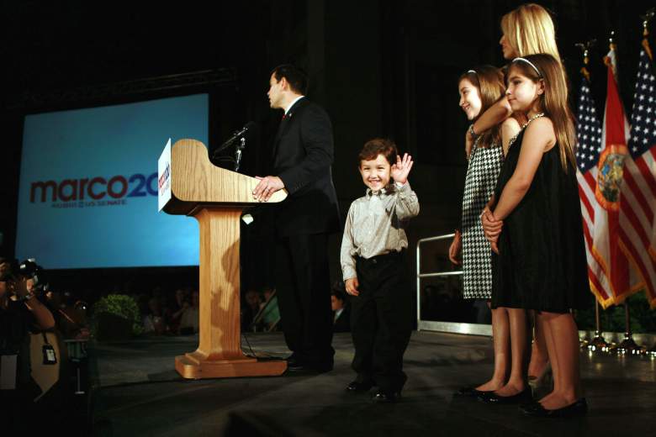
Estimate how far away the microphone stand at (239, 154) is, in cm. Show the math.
Opposite edges: (243, 136), (235, 170)
Real span parallel to the image plane ≈ 15.8 cm
Span in the image = √((243 - 235)² + (170 - 136)²) = 35 px
Focal length ≈ 610 px
Depth = focal length · real span / span in the image = 610 · 15.8 / 35 = 275.4 cm
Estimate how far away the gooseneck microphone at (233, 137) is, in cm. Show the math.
Opposite edges: (214, 153), (253, 123)
Real span parallel to the image plane ≈ 21.7 cm
Span in the image = √((253 - 214)² + (153 - 123)²) = 49 px
Depth = focal length · real span / span in the image = 610 · 21.7 / 49 = 270.1 cm
